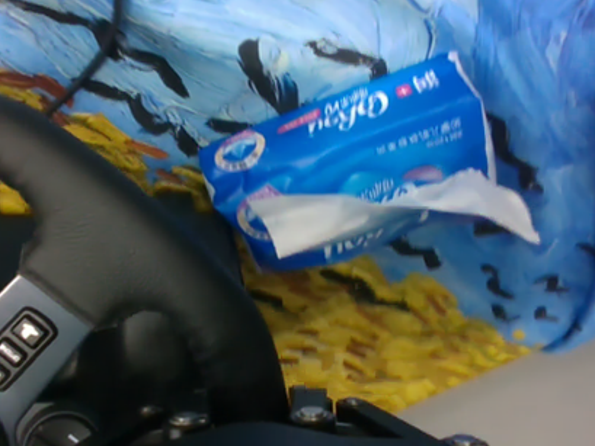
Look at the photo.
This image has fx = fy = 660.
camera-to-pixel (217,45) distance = 30.3 cm
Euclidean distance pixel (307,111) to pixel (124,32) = 9.7 cm
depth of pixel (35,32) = 28.4 cm
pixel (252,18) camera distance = 29.7 cm
